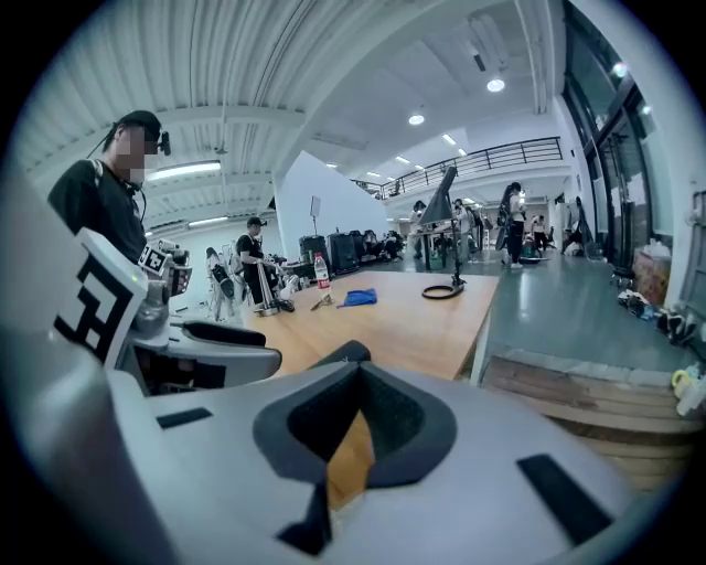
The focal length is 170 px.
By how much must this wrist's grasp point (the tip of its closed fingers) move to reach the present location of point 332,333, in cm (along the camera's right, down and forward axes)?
(-6.4, 10.5, 37.3)

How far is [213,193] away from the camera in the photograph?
3.17 meters

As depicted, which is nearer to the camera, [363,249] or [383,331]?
[383,331]

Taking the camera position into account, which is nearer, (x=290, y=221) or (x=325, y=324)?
(x=325, y=324)

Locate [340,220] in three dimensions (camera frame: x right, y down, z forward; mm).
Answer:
(-441, -1641, 4350)

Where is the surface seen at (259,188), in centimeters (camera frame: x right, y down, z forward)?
(-251.5, -240.7, 365.3)

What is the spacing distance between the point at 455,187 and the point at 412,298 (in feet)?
19.74

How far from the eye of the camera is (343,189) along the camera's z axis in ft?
14.54

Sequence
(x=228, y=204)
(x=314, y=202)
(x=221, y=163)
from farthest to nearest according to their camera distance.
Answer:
(x=228, y=204) > (x=314, y=202) > (x=221, y=163)

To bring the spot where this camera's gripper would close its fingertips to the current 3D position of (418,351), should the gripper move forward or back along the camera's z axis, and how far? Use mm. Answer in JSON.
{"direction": "forward", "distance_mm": 233}

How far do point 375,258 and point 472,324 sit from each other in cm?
492.7

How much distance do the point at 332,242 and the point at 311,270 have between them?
2.00 meters

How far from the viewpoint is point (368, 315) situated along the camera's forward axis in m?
0.57

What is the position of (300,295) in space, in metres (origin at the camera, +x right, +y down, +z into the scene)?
(-0.338, 0.088, 0.973)

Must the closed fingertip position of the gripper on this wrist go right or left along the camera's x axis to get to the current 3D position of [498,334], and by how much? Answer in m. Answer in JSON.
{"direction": "right", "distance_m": 1.116}

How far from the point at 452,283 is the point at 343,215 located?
4.24 meters

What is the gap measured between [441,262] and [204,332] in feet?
12.83

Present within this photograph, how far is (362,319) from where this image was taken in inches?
21.54

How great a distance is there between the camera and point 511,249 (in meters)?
2.36

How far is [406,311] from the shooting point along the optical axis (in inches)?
21.55

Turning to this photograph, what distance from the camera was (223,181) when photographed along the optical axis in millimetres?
2465

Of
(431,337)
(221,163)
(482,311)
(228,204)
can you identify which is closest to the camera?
(431,337)

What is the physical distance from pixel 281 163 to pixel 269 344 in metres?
3.19

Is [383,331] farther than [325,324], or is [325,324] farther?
[325,324]

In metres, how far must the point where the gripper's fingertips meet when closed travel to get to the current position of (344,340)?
0.35

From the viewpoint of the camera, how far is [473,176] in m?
4.08

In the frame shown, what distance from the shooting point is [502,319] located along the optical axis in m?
1.20
